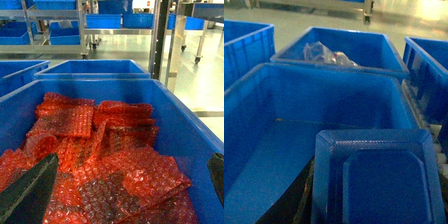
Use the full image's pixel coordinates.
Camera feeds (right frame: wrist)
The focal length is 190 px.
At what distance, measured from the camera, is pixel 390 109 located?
0.415m

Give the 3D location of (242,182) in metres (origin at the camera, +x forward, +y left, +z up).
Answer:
(0.381, 0.181, -0.139)

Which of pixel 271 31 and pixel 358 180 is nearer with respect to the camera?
pixel 358 180

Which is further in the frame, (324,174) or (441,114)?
(441,114)

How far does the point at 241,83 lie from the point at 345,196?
1.223 ft

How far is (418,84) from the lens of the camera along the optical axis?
67.5 cm

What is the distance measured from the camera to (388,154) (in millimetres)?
65

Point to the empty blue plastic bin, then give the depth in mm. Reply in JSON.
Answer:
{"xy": [269, 154], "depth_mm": 440}

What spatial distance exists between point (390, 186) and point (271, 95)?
47.7cm

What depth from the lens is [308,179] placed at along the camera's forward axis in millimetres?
70

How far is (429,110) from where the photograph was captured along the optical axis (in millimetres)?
563

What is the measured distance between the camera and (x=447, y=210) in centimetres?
6.4

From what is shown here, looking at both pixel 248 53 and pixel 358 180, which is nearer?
pixel 358 180

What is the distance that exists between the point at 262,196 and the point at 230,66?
17.17 inches

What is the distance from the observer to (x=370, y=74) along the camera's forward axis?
1.500 ft

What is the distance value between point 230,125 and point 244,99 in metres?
0.059

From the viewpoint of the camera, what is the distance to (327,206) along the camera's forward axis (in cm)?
6.0

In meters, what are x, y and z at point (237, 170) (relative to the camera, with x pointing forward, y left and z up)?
(0.383, 0.192, -0.115)
